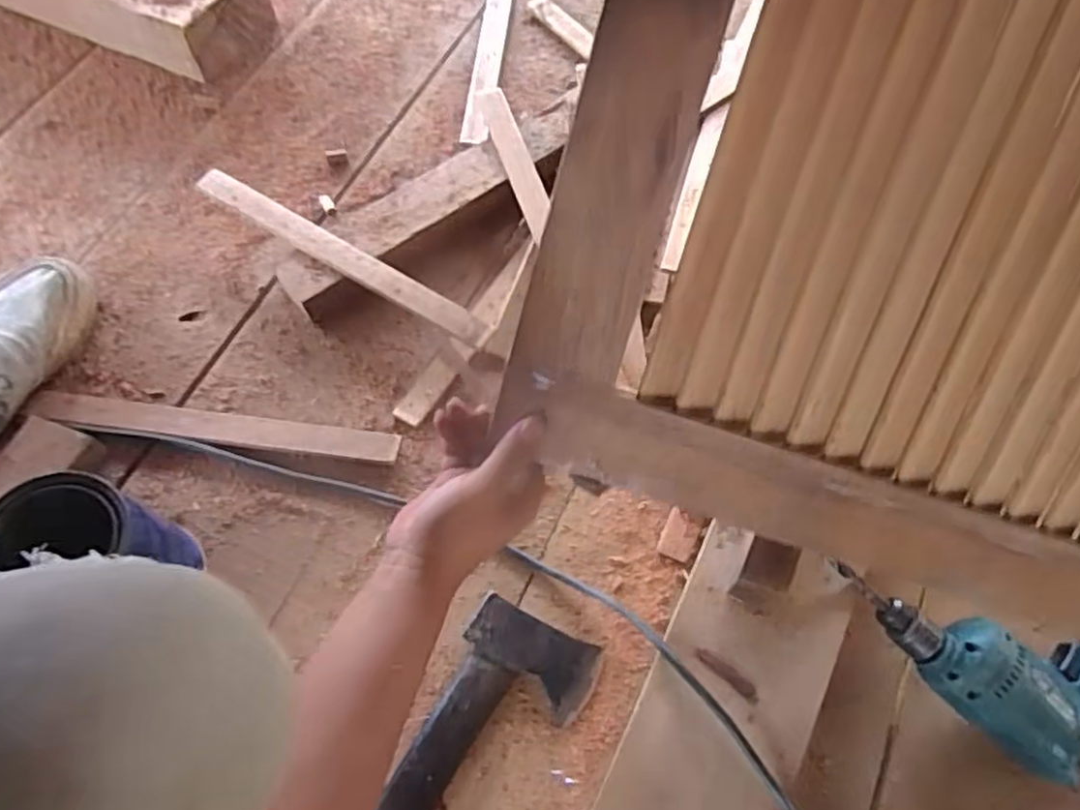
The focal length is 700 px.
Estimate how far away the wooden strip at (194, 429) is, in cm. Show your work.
Opposite edges: (32, 405), (398, 453)
True size ≈ 35.3 cm
Size in pixels = √((398 - 32)² + (453 - 405)²) = 369 px
Depth = focal length × true size / size in pixels = 700 × 35.3 / 369 = 67.0 cm
